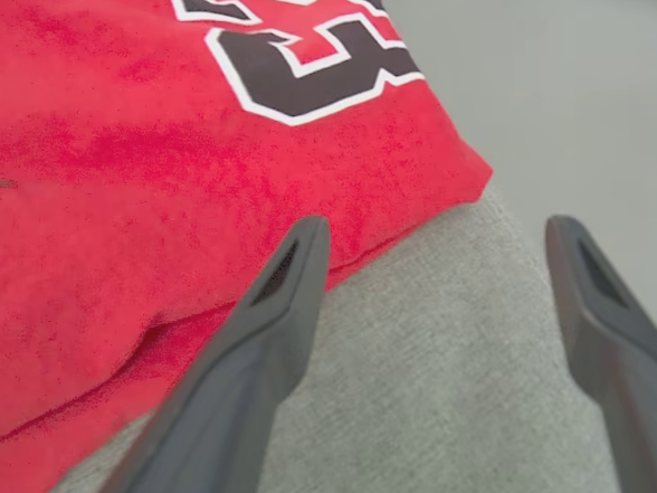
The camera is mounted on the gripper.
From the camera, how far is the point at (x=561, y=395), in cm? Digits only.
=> 17.6
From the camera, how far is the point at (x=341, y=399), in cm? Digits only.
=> 16.9
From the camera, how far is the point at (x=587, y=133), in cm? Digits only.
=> 67.4
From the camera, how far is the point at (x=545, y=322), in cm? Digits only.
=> 18.6
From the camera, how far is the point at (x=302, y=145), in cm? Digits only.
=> 16.4
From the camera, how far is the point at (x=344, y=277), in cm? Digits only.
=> 18.0
